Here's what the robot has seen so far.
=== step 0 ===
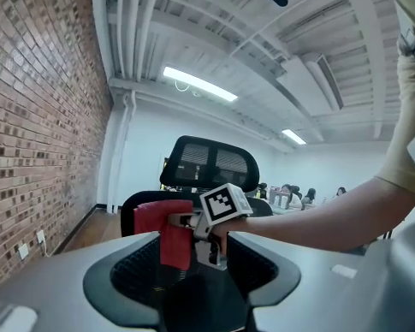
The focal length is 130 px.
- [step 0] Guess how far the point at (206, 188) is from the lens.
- approx. 17.5 inches
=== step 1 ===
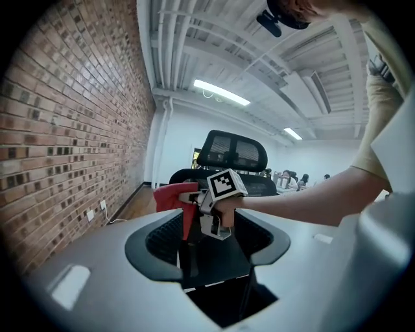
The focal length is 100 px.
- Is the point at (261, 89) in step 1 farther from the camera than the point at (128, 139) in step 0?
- no
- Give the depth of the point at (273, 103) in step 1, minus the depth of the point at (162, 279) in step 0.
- 75.6 inches
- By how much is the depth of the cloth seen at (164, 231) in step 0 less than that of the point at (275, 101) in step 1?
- 70.2 inches
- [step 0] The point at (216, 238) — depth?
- approx. 9.0 inches
